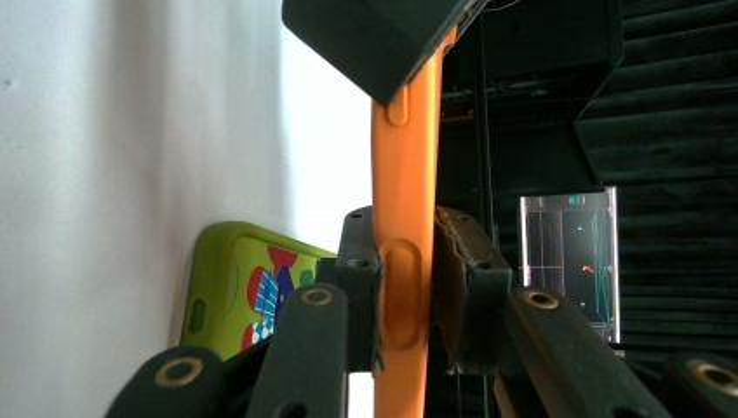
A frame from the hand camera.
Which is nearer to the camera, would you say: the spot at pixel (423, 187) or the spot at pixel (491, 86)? the spot at pixel (423, 187)
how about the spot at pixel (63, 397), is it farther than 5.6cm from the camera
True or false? true
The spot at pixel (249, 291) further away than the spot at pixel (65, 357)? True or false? true
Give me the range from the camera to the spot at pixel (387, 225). 8.0cm
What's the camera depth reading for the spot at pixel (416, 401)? 8.7cm
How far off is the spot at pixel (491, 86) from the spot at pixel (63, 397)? 160.0cm
